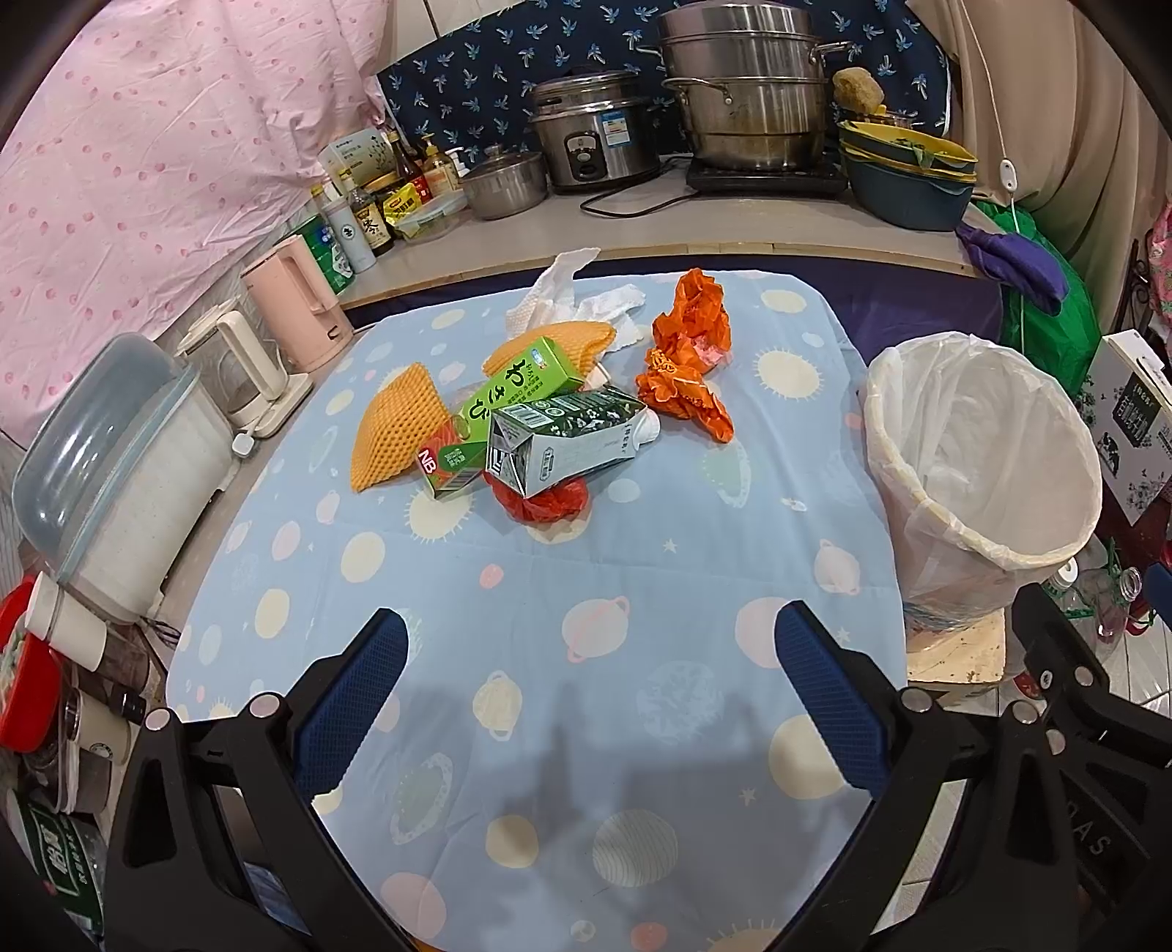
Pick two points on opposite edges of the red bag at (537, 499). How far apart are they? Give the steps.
Real size: about 6.6 cm
Endpoints: (496, 497), (589, 503)
Size in the image = sqrt((589 - 496)^2 + (503 - 497)^2) = 93 px
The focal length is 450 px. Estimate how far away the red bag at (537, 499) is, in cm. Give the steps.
Distance from the camera = focal length * real size / size in the image = 450 * 6.6 / 93 = 31.9 cm
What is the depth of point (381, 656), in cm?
9.3
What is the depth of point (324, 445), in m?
0.475
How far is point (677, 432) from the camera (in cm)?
36.2
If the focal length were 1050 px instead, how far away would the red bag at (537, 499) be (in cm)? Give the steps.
Distance from the camera = focal length * real size / size in the image = 1050 * 6.6 / 93 = 74.5 cm
